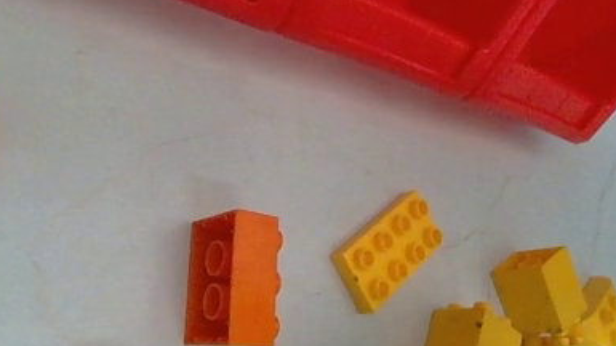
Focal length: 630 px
From the camera's view, the block seen at (386,253) is not on which side of the yellow brick seen at (536,279): left or right?
(1) left
(2) right
(2)

Sweeping your eyes across this photo in one direction, from which side, left or right, should you start so that the block seen at (386,253) is seen before the yellow brick seen at (536,279)?
(1) left
(2) right
(1)

